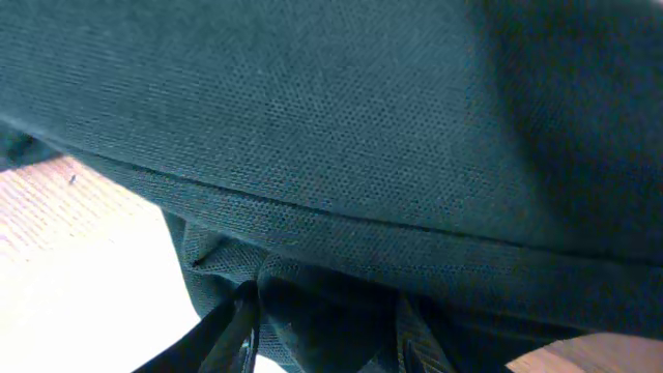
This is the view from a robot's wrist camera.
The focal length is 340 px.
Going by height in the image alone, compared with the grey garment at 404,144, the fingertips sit lower.
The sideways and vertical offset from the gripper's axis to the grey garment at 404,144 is 1.9 cm to the right and 4.6 cm up.
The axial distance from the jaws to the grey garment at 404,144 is 0.7 cm.
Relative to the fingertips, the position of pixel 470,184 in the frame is higher.
